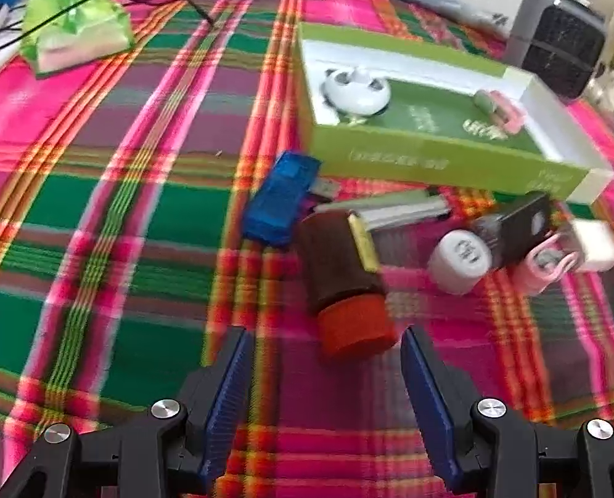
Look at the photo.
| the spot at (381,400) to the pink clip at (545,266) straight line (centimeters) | 12 |
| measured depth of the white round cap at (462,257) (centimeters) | 17 |
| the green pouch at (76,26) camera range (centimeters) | 22 |
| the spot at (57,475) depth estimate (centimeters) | 5 |
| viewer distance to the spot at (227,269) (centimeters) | 16 |
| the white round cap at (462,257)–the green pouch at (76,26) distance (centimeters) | 31 |
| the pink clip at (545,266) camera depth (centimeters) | 18 |
